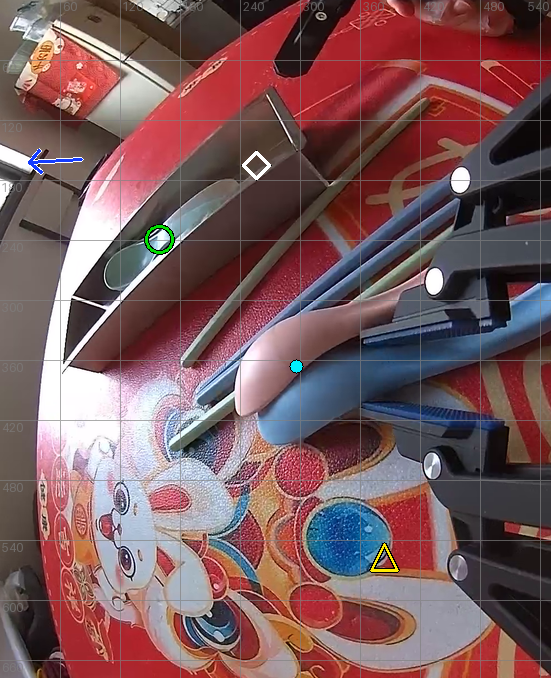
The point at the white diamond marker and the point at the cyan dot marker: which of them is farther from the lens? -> The point at the white diamond marker
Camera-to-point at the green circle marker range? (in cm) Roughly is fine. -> Around 25 cm
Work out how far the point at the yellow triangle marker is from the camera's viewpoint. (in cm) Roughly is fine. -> Around 11 cm
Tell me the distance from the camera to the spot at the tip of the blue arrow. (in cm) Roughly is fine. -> Around 126 cm
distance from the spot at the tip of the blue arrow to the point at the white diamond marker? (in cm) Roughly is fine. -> Around 183 cm
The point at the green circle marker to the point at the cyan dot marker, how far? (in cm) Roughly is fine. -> Around 18 cm
